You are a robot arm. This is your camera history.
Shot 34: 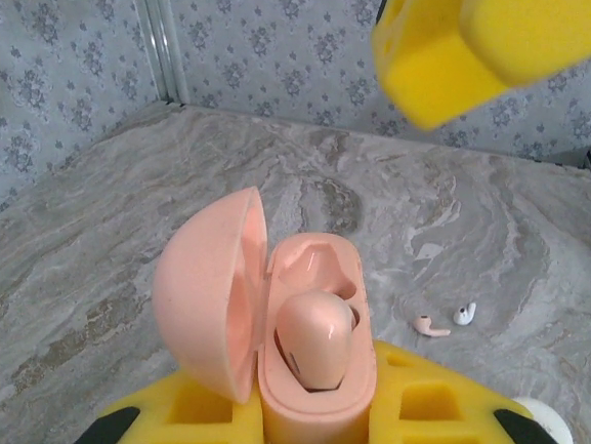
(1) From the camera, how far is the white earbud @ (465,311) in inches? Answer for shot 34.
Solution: 14.2 inches
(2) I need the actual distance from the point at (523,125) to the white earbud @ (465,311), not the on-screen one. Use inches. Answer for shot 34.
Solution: 15.5 inches
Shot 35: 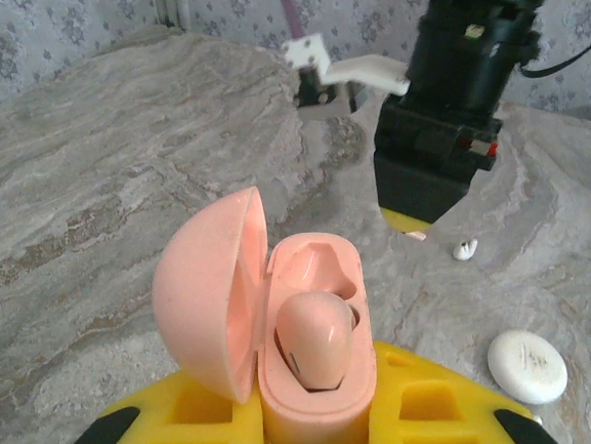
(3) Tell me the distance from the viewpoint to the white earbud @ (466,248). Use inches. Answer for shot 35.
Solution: 13.5 inches
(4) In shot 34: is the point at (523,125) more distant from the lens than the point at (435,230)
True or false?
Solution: true
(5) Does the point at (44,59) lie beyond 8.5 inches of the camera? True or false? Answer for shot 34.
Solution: true
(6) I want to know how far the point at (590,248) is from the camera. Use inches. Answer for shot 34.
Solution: 17.1 inches
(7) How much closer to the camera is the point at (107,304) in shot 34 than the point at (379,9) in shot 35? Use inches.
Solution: 7.6 inches
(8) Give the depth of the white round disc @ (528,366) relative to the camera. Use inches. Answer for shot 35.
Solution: 10.5 inches
